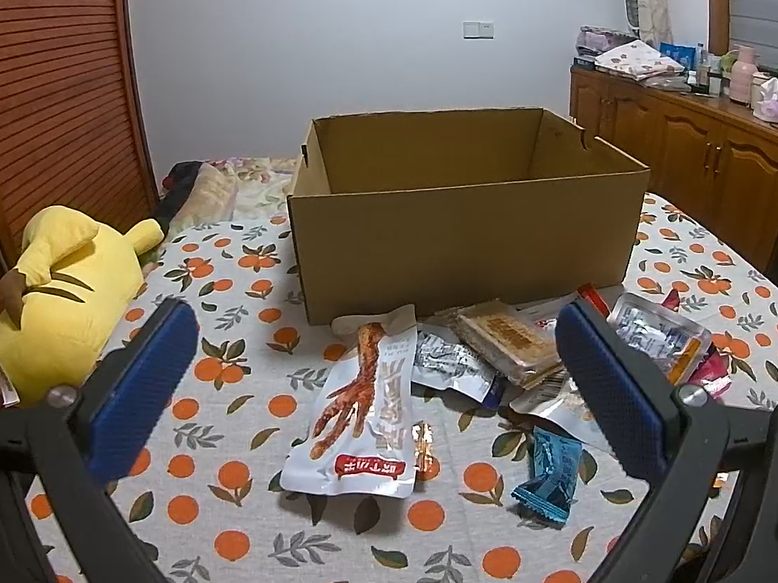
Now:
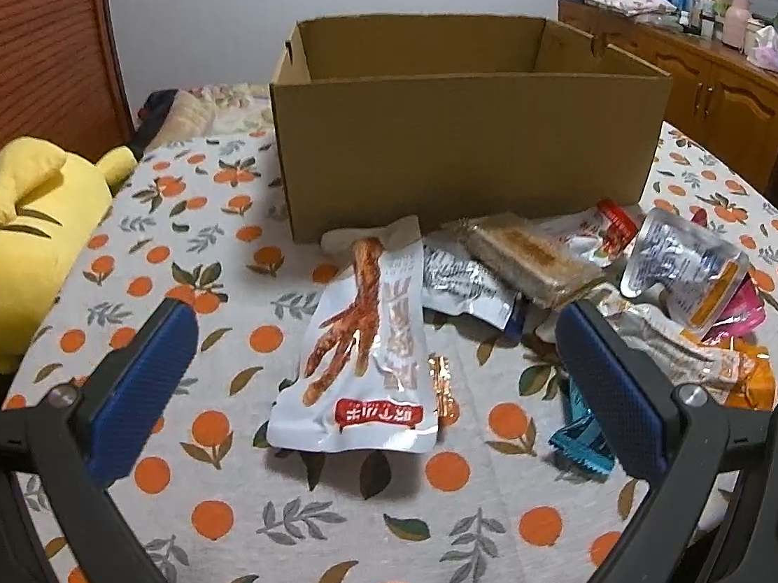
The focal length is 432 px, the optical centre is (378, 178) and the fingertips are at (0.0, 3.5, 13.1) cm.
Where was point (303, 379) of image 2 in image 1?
[311, 439]
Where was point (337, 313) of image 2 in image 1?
[342, 387]
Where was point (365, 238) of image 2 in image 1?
[369, 324]
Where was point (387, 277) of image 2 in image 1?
[385, 358]
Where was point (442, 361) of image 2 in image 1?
[426, 427]
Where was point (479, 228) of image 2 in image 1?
[466, 316]
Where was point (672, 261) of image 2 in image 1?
[638, 341]
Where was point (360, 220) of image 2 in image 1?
[366, 307]
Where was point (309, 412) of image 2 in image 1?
[315, 464]
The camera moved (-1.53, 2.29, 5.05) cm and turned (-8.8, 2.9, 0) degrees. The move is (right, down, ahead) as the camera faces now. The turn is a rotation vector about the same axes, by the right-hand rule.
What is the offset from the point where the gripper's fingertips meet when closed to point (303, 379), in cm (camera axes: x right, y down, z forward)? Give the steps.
In image 1: (311, 439)
Lens distortion: too large to triangulate
Depth ≈ 19.1 cm
Right of the camera ≈ -3.6 cm
Down from the camera ≈ 9.8 cm
From the fingertips = (right, down, depth) - fingertips = (-3.6, 9.8, 19.1) - (0.0, 3.5, 13.1) = (-3.6, 6.3, 6.0) cm
If I closed now, would that point be between the fingertips? no
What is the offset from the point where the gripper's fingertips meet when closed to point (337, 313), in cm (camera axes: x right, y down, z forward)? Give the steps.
In image 1: (342, 387)
Lens distortion: too large to triangulate
Depth ≈ 23.5 cm
Right of the camera ≈ -2.3 cm
Down from the camera ≈ 7.7 cm
From the fingertips = (right, down, depth) - fingertips = (-2.3, 7.7, 23.5) - (0.0, 3.5, 13.1) = (-2.3, 4.2, 10.4) cm
If I closed now, would that point be between the fingertips? no
